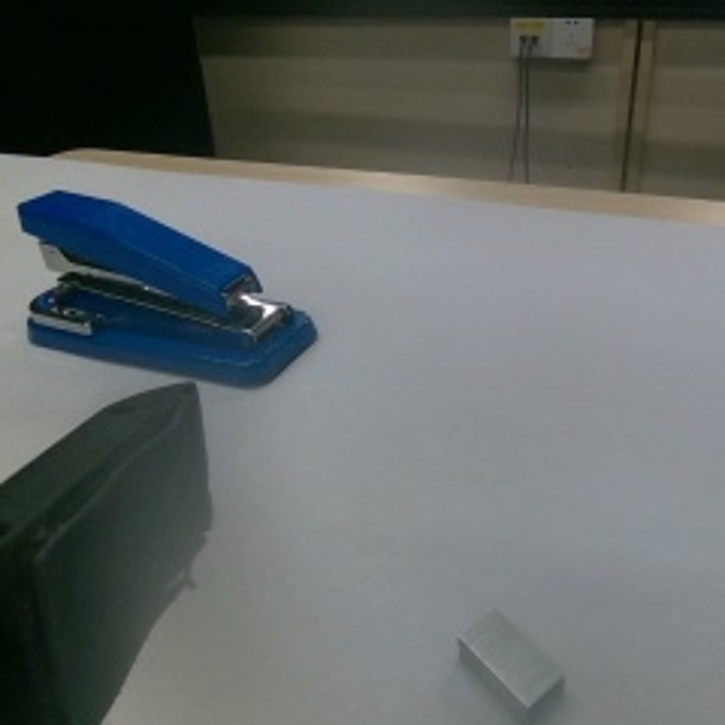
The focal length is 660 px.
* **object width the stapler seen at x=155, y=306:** 59 millimeters
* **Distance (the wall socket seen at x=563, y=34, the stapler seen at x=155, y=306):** 1302 millimeters
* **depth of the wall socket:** 1352 millimeters
